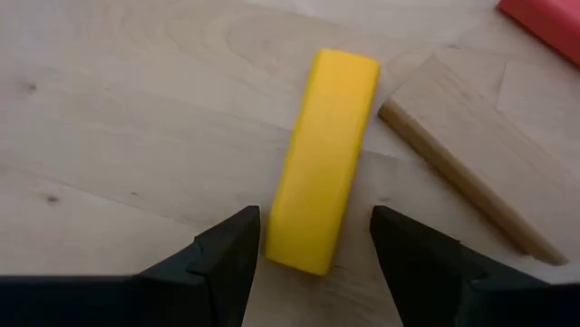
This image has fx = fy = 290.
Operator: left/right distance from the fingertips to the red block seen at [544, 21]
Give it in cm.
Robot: 8 to the right
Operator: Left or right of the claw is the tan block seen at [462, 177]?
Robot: right
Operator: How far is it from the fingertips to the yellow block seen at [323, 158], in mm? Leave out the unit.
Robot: 26
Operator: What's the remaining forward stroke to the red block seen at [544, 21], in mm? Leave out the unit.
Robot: 15
